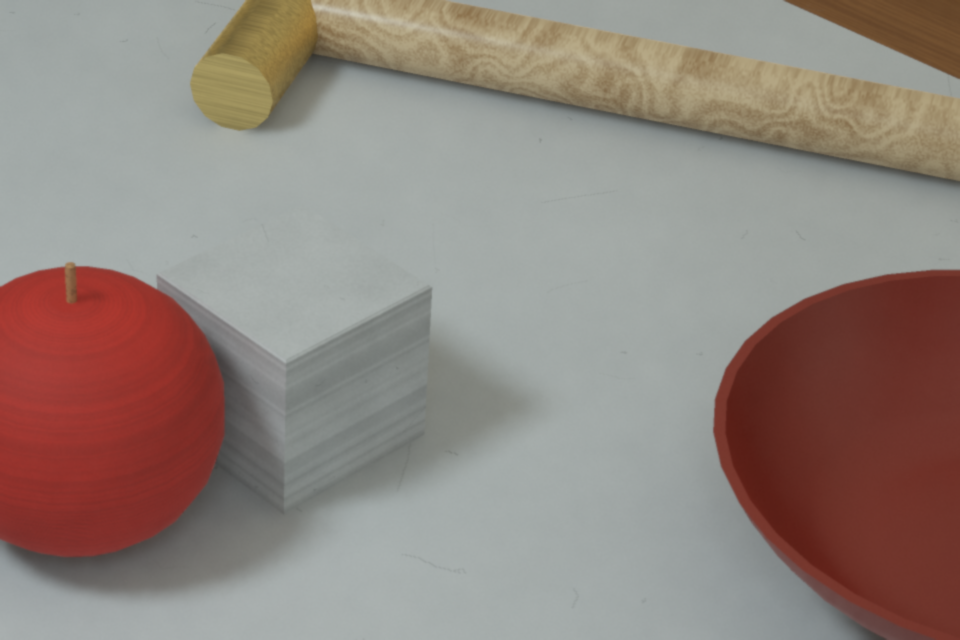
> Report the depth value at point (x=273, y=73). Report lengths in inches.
31.0in
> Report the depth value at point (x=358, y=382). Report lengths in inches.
25.4in
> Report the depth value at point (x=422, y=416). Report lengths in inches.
26.5in
